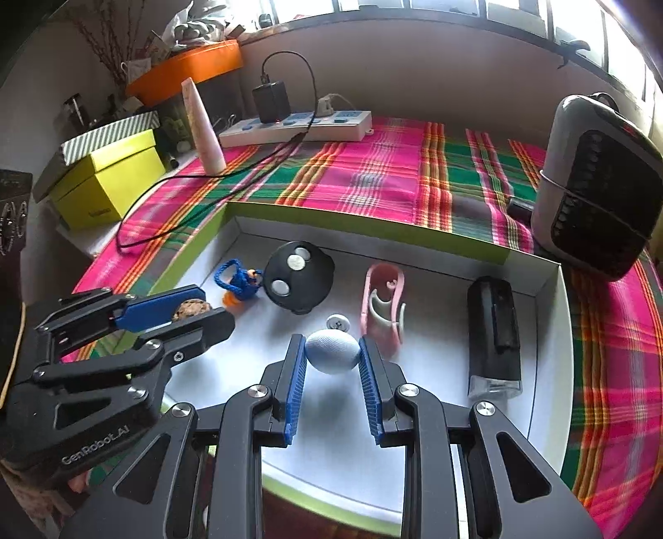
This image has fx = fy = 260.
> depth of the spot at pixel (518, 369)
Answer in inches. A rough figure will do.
Maybe 4in.
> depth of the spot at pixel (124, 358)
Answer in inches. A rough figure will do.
Maybe 3in.
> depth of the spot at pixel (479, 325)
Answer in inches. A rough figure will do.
Maybe 5in.
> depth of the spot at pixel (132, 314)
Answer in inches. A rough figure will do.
Maybe 4in.
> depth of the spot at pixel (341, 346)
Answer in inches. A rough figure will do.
Maybe 4in.
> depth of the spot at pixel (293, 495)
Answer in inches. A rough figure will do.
Maybe 3in.
